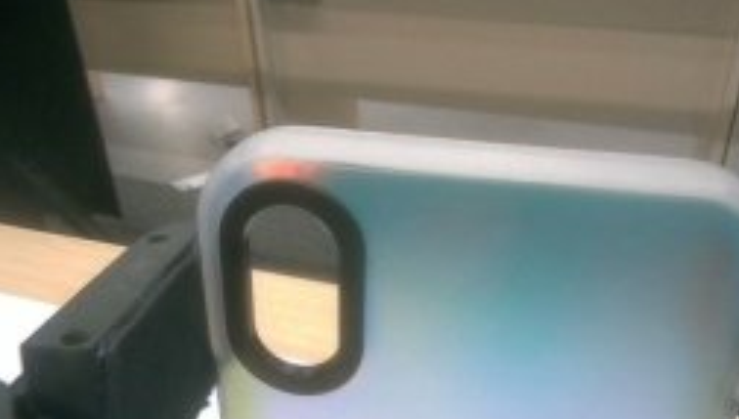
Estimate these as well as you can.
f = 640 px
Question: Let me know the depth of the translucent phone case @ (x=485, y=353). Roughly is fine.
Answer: 8 centimeters

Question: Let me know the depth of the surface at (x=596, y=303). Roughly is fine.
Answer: 7 centimeters

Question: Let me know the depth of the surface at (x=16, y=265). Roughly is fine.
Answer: 51 centimeters

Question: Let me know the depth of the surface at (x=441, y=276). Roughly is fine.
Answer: 8 centimeters

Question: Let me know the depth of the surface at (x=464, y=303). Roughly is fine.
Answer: 8 centimeters

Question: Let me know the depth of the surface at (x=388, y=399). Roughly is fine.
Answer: 8 centimeters

